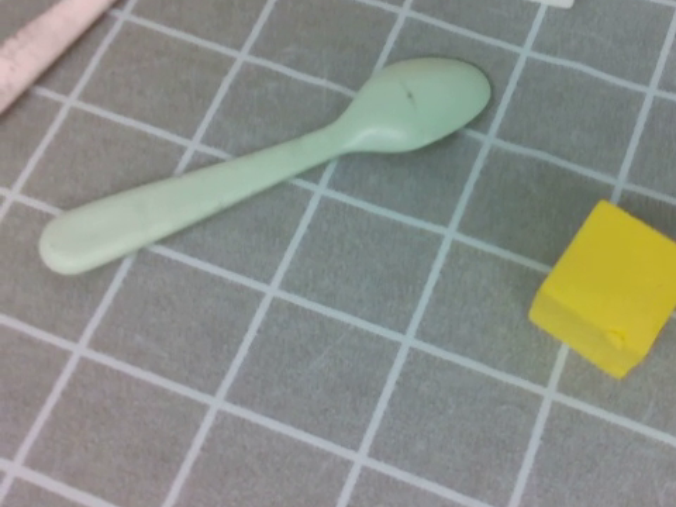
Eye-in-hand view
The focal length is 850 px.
farther from lens, the green spoon near x=414, y=102 or the yellow cube near x=609, y=296 ... The green spoon.
estimated width of the yellow cube near x=609, y=296 ... 0.034 meters.
